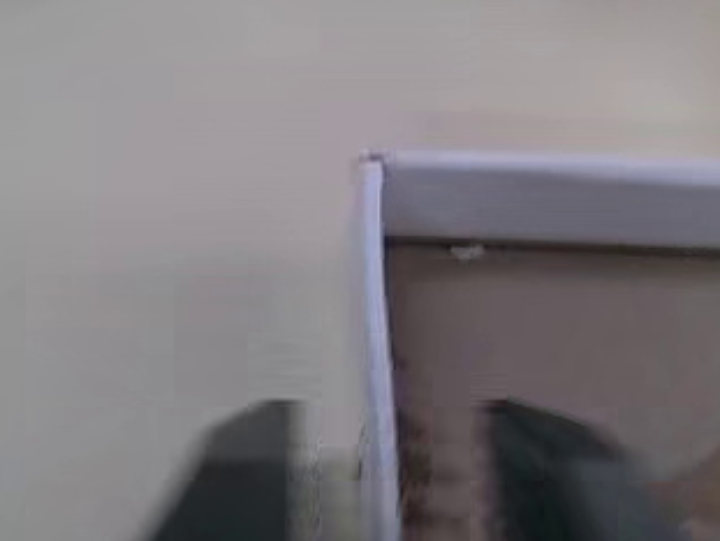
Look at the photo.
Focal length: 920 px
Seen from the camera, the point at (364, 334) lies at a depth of 12.3 cm.
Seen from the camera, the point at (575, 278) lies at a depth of 13.7 cm.
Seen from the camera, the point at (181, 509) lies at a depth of 7.3 cm.
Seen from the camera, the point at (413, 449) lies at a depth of 11.5 cm.
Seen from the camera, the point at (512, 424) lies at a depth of 9.1 cm.
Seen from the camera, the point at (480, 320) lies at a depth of 12.8 cm.
